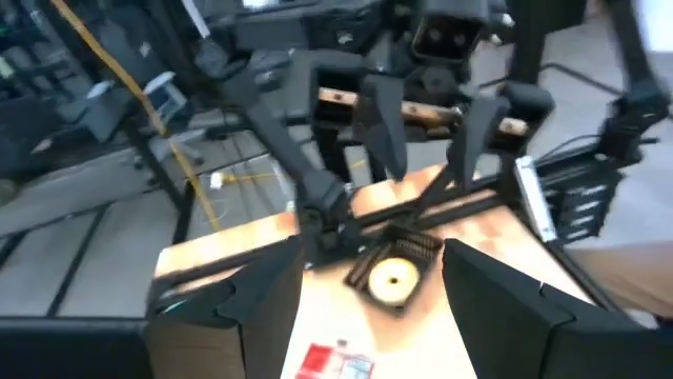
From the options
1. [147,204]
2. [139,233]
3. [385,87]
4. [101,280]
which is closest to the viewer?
[385,87]

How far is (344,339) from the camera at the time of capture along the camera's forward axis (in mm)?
540

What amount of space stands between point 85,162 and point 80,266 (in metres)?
1.487

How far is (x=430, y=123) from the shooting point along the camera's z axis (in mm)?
286

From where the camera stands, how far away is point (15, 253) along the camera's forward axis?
2.362 metres

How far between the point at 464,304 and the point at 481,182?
2.198 feet

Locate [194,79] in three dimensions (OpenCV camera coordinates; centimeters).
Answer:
(-20.8, -16.2, 48.3)

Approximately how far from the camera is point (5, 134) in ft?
5.447

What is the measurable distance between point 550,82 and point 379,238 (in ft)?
8.767

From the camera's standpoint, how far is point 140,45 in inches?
95.37

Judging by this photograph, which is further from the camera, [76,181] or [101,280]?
[76,181]

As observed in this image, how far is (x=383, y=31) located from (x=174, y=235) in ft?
7.127

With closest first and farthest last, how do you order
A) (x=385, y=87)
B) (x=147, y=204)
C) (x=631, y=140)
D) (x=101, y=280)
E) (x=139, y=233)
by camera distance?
(x=385, y=87), (x=631, y=140), (x=101, y=280), (x=139, y=233), (x=147, y=204)

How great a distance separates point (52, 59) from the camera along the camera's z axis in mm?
2691

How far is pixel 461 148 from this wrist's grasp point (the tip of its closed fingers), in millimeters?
167

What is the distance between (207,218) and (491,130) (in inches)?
85.81

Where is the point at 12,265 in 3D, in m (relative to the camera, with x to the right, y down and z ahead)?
(-2.191, 0.487, 2.254)

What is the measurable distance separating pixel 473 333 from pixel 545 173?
0.727 meters

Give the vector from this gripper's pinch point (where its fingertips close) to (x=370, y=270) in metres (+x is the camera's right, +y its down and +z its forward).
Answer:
(0.044, 0.117, 0.490)

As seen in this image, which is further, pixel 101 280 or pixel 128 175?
pixel 128 175

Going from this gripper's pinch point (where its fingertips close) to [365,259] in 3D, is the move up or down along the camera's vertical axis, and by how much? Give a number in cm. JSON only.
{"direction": "down", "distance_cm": 9.9}

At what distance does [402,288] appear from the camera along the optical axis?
55.4 cm

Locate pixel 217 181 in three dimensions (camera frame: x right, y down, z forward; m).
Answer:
(-0.871, -0.081, 2.416)

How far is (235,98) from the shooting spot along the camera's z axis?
502mm

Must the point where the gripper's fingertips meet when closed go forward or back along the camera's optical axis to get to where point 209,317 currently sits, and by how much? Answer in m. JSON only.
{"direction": "back", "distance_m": 0.052}

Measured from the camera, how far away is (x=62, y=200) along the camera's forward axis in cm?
277.3

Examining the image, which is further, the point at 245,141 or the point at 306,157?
the point at 245,141
